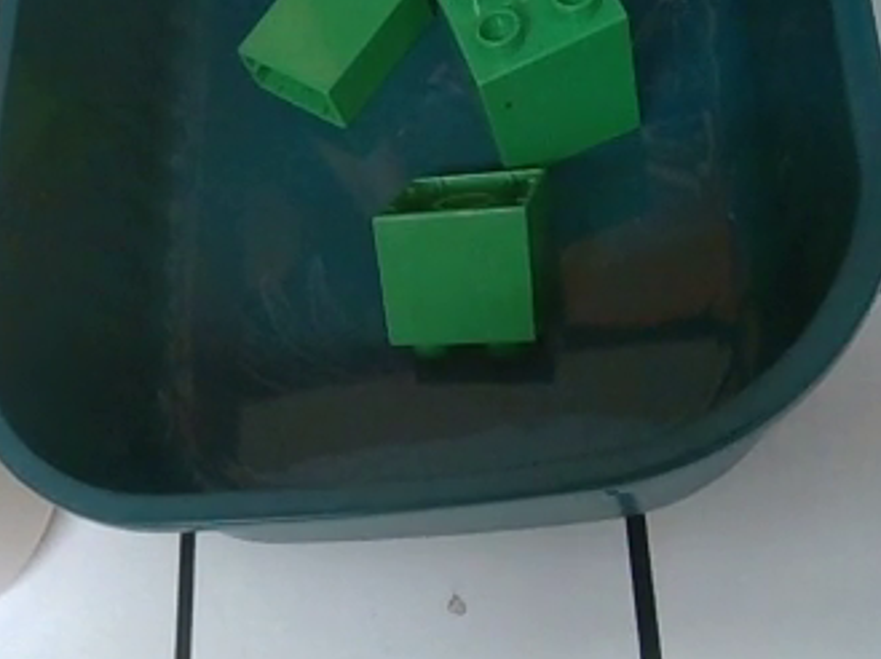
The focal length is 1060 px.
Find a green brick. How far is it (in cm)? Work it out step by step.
Position in the image: (531, 6)
Endpoints: (472, 71), (621, 11)
Apparent span = √((621 − 472)² + (71 − 11)²) = 161 px
True span ≈ 3.1 cm
Distance from the camera = focal length × true span / apparent span = 1060 × 3.1 / 161 = 20.4 cm
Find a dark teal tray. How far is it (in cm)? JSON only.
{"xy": [175, 354], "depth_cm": 25.7}
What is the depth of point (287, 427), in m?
0.243
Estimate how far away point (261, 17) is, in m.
0.288
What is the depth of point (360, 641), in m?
0.224
